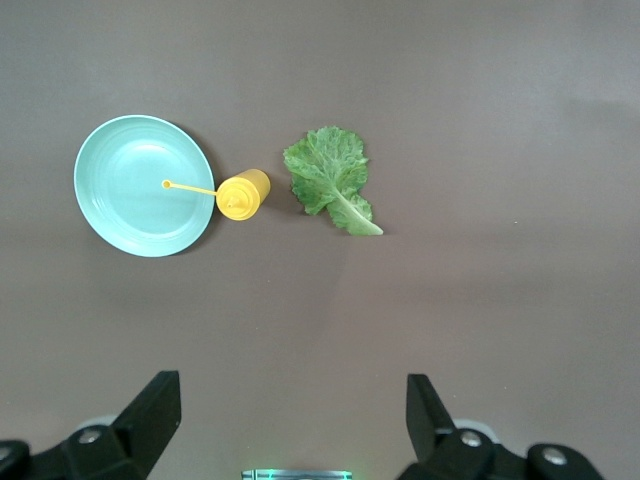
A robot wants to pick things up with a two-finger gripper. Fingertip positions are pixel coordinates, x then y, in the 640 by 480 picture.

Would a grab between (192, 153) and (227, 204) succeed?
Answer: No

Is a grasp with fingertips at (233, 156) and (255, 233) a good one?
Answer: Yes

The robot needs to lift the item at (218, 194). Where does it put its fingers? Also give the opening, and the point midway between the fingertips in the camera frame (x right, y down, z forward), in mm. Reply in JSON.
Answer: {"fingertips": [[225, 170], [257, 222]], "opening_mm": 68, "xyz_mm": [-92, -51, 442]}

